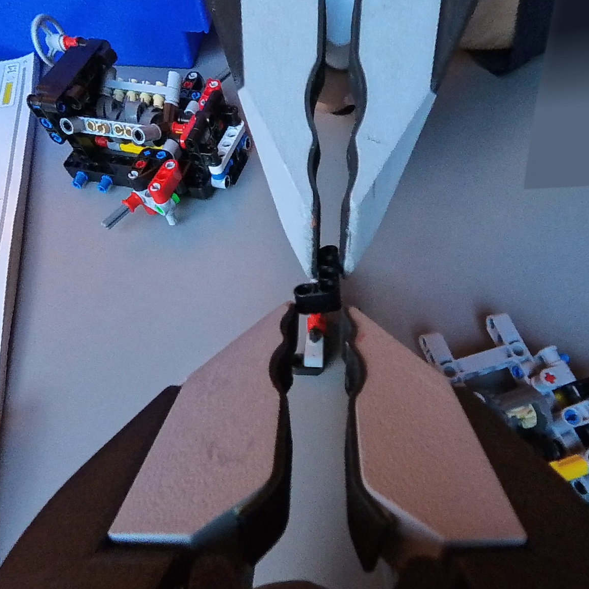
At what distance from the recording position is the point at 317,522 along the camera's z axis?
14.9 centimetres

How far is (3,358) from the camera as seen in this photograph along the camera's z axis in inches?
7.61

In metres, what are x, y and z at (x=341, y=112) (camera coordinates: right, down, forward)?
(0.031, -0.110, 0.270)

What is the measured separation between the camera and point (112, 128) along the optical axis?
23.0 centimetres

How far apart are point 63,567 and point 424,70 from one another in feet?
0.509

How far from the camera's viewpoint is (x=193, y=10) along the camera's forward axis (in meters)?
0.272

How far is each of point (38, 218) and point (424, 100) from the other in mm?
212

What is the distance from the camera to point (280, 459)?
2.91 inches

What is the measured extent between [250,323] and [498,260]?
131 millimetres

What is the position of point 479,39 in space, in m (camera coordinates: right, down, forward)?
(0.114, -0.152, 0.264)

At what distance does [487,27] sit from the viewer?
0.838ft

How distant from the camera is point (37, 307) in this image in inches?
8.33

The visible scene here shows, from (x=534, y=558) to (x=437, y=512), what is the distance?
0.049 feet

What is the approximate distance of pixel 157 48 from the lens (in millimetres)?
298

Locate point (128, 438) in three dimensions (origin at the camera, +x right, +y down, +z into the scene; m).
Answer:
(-0.033, 0.029, 0.081)

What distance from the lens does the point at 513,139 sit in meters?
0.254
